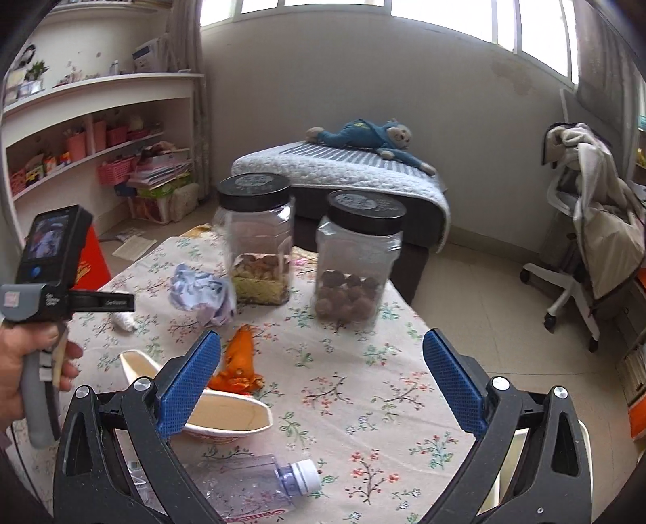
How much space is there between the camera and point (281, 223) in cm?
28.1

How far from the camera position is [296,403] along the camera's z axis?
23.1 centimetres

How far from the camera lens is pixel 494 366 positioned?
0.55m

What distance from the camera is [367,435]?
0.671ft

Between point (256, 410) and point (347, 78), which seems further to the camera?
point (347, 78)

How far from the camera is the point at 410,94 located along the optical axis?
2.748 feet

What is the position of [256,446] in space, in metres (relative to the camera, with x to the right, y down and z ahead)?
(-0.064, 0.174, 0.185)

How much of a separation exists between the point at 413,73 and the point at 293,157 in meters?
0.73

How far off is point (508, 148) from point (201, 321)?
129.7 cm

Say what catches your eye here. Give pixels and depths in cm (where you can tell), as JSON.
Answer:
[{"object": "orange wrapper", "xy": [238, 359], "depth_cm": 23.5}, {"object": "tipped paper bowl", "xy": [238, 419], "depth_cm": 14.0}, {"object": "plastic bottle", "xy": [259, 484]}]

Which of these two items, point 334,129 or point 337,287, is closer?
point 337,287

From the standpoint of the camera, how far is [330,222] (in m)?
0.27

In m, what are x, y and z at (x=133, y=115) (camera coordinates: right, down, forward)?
(-0.944, -0.739, 0.797)

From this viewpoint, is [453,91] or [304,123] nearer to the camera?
[453,91]

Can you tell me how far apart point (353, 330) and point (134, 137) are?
4.353ft

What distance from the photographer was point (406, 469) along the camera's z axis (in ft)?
0.56

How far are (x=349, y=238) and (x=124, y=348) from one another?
325 mm

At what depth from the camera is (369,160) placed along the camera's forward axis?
650mm
